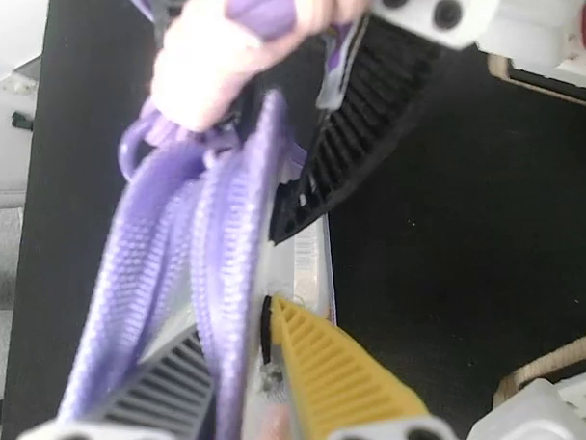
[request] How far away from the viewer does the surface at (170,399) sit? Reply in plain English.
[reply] It's 0.091 m away.
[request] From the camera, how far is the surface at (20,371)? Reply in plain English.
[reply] 0.495 m.
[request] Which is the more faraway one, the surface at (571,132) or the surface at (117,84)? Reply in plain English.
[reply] The surface at (117,84) sits farther back.
